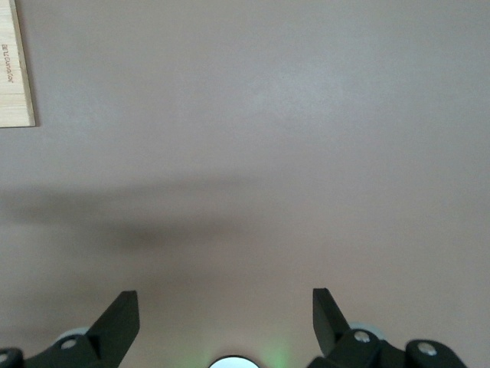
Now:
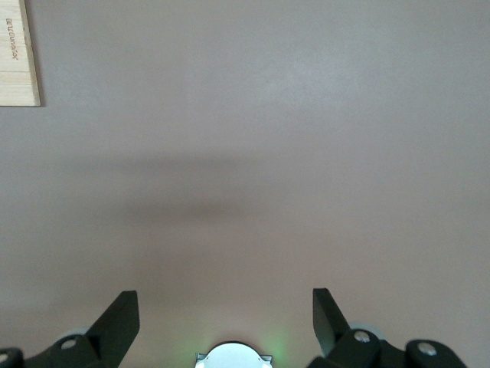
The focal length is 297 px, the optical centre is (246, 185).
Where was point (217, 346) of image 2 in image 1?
[216, 361]
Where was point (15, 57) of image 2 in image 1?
[11, 80]
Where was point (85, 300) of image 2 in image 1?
[82, 318]
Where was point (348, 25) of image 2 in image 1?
[330, 35]
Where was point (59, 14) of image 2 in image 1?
[52, 38]
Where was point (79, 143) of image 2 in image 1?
[73, 160]
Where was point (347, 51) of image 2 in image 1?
[330, 60]
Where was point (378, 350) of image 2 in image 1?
on the gripper
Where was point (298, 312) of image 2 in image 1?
[298, 322]
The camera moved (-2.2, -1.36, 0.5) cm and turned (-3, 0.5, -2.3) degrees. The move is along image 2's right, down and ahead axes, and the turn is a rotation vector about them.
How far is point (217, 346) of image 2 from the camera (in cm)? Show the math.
In image 1: (216, 361)
Lens distortion: small
With the camera's turn undone = (216, 361) rotated by (3, -0.5, 2.3) degrees = (208, 339)
Shift in x = 208 − 217 = -9 px, too small to triangulate
Depth ≈ 71.9 cm
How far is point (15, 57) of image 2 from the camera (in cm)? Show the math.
In image 1: (11, 80)
Lens distortion: small
With the camera's turn undone = (11, 80) rotated by (3, -0.5, 2.3) degrees = (7, 52)
Shift in x = 7 − 15 = -8 px, too small to triangulate
Depth ≈ 56.0 cm
